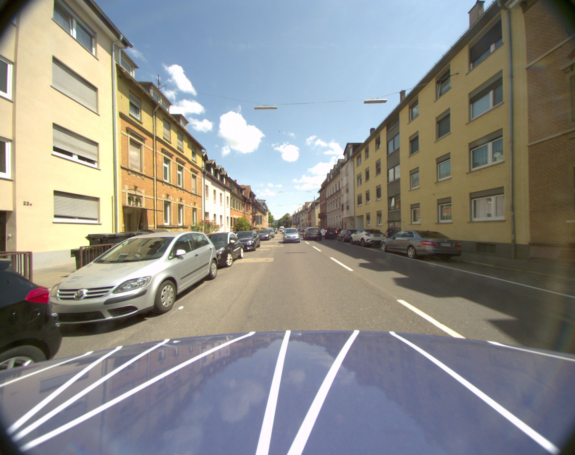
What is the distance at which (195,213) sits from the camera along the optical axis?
2082 centimetres

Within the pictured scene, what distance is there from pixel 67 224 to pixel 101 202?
1.85 m

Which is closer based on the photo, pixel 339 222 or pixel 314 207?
pixel 339 222

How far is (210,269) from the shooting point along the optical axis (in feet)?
20.6

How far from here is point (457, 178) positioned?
11951mm

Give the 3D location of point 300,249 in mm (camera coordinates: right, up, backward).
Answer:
(877, -1524, -15505)

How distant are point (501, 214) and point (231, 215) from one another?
3025cm

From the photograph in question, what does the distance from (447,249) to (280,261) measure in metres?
7.67

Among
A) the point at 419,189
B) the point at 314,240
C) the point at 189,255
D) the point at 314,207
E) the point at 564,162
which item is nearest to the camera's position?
the point at 189,255

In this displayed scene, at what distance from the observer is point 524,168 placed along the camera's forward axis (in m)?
8.64

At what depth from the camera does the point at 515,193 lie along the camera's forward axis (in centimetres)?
896

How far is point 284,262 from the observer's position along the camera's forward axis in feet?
32.3

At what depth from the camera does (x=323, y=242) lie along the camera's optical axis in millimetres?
21914

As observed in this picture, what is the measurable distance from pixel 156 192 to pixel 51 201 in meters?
6.45

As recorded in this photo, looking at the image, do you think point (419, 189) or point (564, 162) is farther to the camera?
point (419, 189)

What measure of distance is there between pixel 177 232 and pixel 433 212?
19.6 m

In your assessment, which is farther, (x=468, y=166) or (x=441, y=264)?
(x=468, y=166)

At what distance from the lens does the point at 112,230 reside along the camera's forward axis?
423 inches

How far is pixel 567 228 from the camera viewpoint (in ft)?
24.0

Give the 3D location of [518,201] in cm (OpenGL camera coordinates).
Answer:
(1010, 125, -885)

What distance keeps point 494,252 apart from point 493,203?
94.4 inches

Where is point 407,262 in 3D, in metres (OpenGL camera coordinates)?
(5.82, -1.60, -9.88)

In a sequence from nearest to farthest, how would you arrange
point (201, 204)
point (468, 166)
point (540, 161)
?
point (540, 161), point (468, 166), point (201, 204)
